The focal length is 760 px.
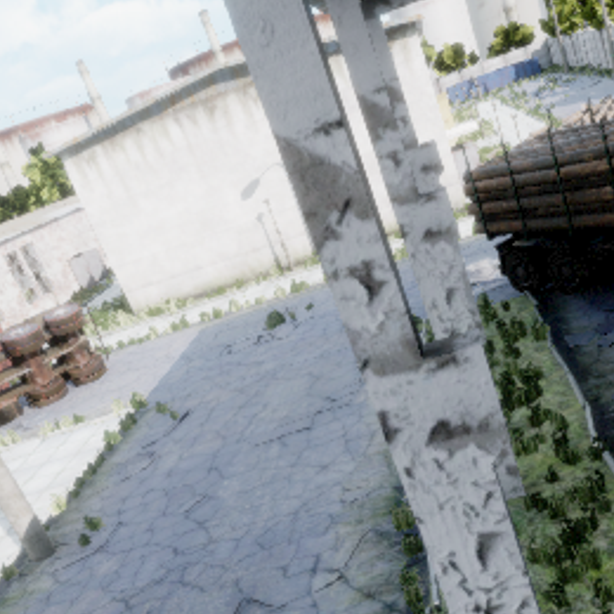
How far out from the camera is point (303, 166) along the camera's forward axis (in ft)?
14.2

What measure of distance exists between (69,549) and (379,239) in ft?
44.1

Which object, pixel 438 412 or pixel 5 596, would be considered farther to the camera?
pixel 5 596

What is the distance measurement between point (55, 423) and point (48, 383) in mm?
4494

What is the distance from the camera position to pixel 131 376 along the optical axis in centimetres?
2708

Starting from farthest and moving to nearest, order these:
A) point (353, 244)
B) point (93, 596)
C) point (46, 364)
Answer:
point (46, 364)
point (93, 596)
point (353, 244)

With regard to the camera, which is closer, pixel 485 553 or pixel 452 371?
pixel 452 371

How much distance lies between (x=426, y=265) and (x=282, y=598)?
5398 millimetres

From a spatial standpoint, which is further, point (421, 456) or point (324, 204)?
point (421, 456)

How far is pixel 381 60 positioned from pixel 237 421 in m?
9.10

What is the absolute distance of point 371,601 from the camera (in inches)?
405

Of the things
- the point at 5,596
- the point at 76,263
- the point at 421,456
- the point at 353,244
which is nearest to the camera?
the point at 353,244

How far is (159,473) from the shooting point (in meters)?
17.7

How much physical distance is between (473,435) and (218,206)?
1226 inches

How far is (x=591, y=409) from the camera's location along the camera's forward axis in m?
13.0

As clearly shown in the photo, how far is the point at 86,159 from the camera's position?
3521 centimetres

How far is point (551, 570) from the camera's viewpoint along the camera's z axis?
945cm

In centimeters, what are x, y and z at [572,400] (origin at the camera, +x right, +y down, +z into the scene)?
(500, 178, 1363)

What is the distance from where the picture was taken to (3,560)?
16235 mm

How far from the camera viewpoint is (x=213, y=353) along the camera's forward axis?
26.0 m

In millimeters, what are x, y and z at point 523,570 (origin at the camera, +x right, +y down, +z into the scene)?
(1486, 1816, 4906)

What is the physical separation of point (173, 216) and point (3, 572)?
22255mm

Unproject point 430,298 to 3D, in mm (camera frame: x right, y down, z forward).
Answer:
(1781, -74, 10621)
